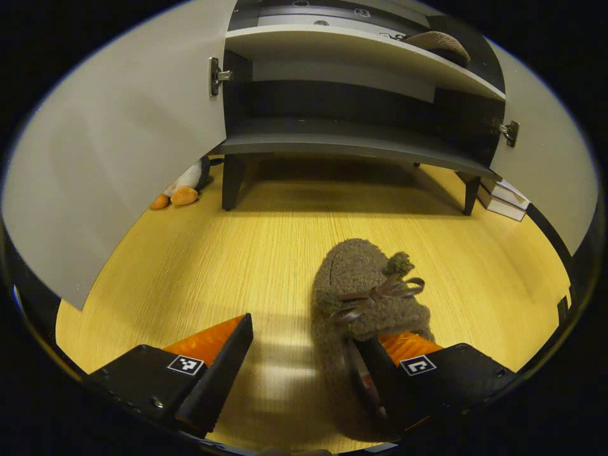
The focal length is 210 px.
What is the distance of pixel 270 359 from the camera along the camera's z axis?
0.139m

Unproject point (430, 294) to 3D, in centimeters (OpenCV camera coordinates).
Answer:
(14.6, 8.5, 18.7)

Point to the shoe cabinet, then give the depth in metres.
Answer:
(342, 136), 0.250 metres

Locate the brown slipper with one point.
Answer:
[365,297]

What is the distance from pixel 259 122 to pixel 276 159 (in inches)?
5.35

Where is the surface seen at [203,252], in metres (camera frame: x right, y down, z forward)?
(-0.127, 0.035, 0.233)

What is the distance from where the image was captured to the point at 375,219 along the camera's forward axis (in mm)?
291

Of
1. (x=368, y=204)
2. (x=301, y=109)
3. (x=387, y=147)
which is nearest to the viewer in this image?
(x=387, y=147)

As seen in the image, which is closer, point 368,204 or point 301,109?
point 368,204

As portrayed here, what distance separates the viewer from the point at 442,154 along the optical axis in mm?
244

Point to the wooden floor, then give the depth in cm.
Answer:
[216, 253], 23.3 cm

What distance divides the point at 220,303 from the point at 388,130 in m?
0.435

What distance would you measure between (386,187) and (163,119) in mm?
382

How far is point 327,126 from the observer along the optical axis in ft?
0.995

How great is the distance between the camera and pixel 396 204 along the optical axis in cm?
32.6

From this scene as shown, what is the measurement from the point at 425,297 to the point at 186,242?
30.9 centimetres

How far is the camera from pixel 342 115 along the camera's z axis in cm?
40.3

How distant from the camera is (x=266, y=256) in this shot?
23.3cm

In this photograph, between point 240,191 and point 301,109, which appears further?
point 301,109

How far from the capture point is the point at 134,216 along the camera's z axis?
0.086 meters
